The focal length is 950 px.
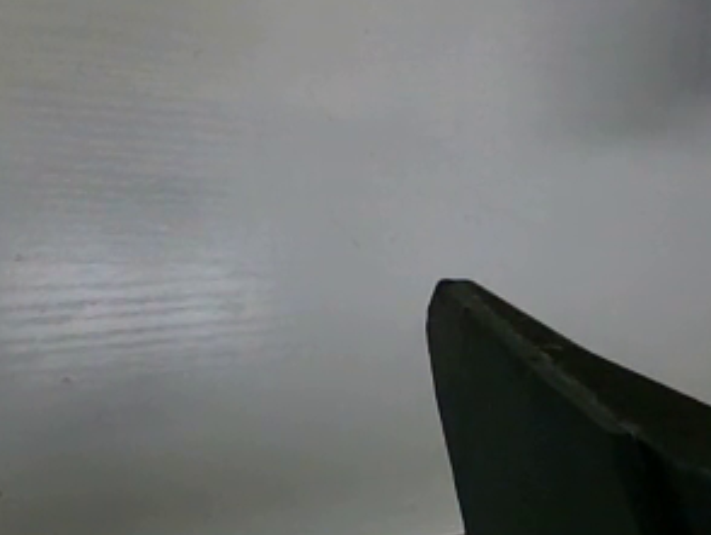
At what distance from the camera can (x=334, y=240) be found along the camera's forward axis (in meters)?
0.28

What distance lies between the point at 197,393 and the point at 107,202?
6.5cm

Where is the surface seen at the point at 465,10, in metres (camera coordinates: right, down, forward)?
(0.033, -0.078, 0.290)

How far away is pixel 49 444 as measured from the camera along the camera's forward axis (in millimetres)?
247

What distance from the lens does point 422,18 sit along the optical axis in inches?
11.04

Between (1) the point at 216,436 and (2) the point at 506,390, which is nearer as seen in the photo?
(2) the point at 506,390

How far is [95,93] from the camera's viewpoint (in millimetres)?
226

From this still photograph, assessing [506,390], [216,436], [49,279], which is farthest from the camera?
[216,436]

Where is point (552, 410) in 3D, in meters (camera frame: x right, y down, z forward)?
(0.020, 0.014, 0.103)

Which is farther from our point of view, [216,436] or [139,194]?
[216,436]

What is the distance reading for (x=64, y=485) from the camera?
0.832 feet

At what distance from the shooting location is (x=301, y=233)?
10.89 inches

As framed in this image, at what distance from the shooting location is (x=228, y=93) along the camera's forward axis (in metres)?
0.25

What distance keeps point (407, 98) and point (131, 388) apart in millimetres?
117

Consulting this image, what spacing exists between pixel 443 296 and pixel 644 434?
0.06m

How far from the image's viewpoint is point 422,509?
0.34m

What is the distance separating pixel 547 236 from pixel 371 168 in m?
0.08

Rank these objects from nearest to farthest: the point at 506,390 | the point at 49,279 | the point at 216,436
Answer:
the point at 506,390, the point at 49,279, the point at 216,436

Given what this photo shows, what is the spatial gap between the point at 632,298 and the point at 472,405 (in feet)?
0.86

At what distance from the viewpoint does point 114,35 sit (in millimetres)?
224

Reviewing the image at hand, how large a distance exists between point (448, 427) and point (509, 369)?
3.0 centimetres

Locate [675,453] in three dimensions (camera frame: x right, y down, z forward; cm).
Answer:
(2.6, 1.5, 8.5)
